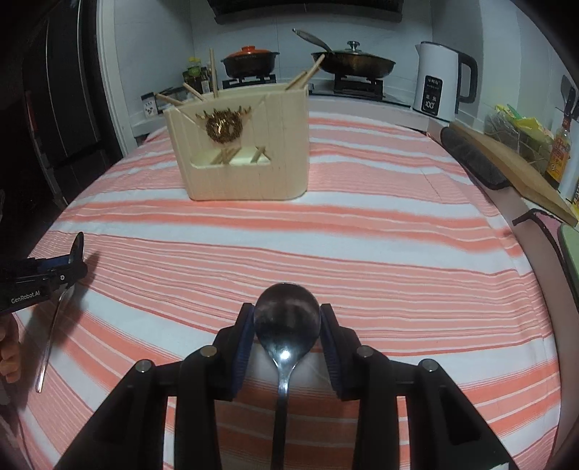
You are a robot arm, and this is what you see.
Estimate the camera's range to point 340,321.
Close to 14.9 centimetres.

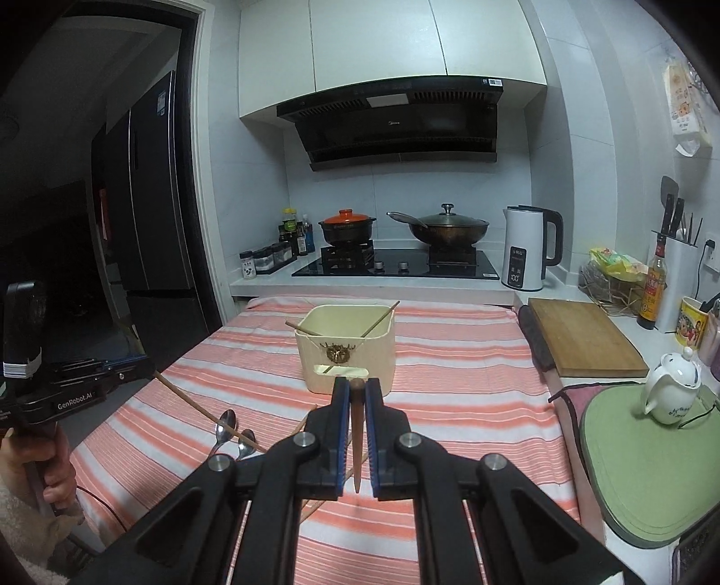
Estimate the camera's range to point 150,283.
Close to 117.6 centimetres.

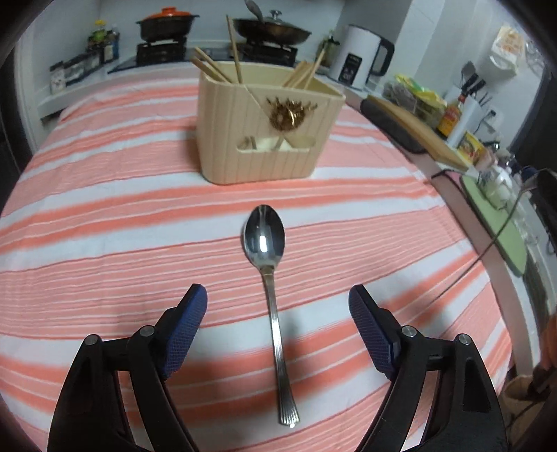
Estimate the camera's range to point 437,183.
Close to 36.8 centimetres.

